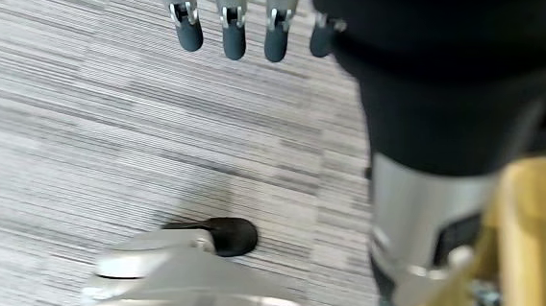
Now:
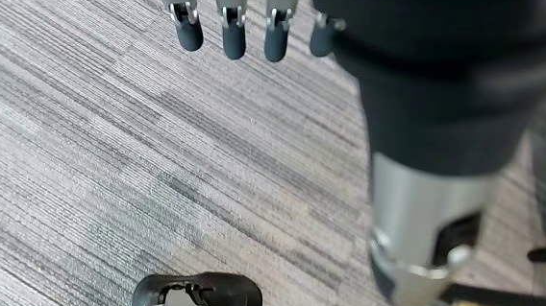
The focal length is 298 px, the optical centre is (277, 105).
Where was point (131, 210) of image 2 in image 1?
[137, 184]
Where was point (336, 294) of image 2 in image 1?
[317, 197]
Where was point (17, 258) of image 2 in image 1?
[60, 244]
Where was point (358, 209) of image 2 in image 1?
[320, 130]
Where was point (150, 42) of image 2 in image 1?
[103, 45]
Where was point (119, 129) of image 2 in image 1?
[103, 123]
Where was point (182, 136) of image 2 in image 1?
[158, 114]
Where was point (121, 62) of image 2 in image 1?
[84, 70]
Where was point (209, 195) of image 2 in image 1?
[195, 154]
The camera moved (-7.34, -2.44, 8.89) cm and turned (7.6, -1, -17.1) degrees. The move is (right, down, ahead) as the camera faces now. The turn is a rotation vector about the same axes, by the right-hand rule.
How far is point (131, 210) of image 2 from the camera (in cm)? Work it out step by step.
Match in image 1: (137, 184)
Lens distortion: small
Without the rotation = (137, 184) rotated by (-7.6, 1, 17.1) degrees = (115, 180)
Shift in y = 180 - 210 = -30 px
Pixels from centre = 180 - 105 = 75 px
Depth = (focal length * move down - pixels from centre * move ahead) / shift = (298 * (-2.44) - 75 * 8.89) / (-30) = (-727.12 - 666.75) / (-30) = -1393.87 / (-30) = 46.5 cm
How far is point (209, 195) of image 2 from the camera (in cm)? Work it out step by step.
Match in image 1: (195, 154)
Lens distortion: small
Without the rotation = (195, 154) rotated by (-7.6, 1, 17.1) degrees = (182, 168)
Shift in x = 182 - 209 = -27 px
Pixels from centre = 182 - 277 = -95 px
Depth = (focal length * move right - pixels from centre * move ahead) / shift = (298 * (-7.34) - (-95) * 8.89) / (-27) = (-2187.32 - (-844.55)) / (-27) = -1342.77 / (-27) = 49.7 cm
